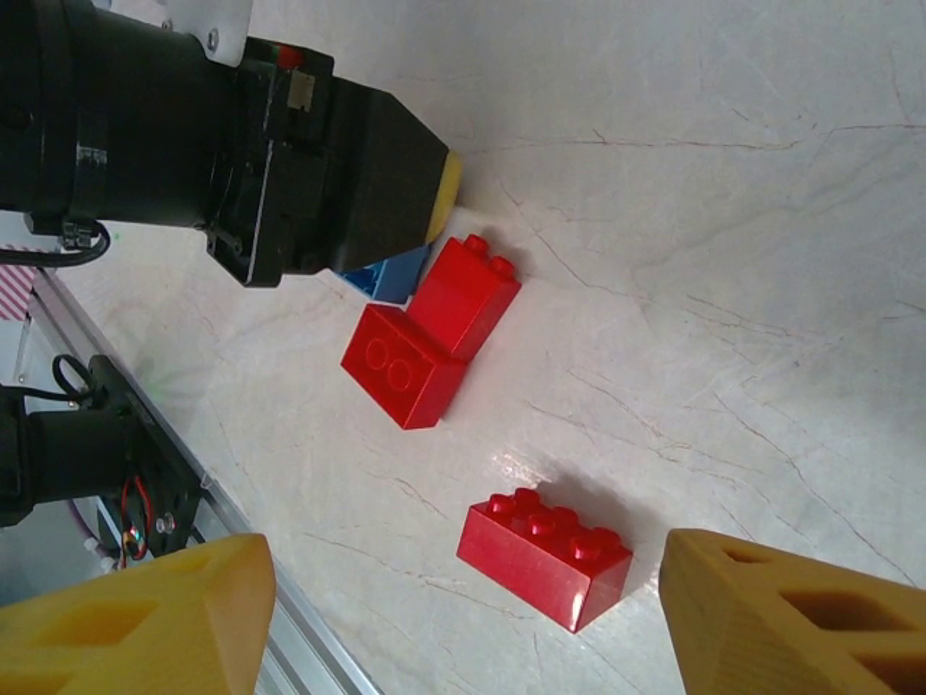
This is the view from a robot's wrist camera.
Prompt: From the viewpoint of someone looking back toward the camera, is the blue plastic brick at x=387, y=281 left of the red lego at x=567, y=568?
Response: No

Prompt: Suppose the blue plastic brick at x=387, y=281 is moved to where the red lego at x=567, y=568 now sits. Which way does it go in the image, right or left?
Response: Right

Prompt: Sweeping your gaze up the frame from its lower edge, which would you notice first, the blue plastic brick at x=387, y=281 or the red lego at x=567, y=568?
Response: The red lego

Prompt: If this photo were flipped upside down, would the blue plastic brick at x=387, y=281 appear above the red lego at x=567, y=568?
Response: No

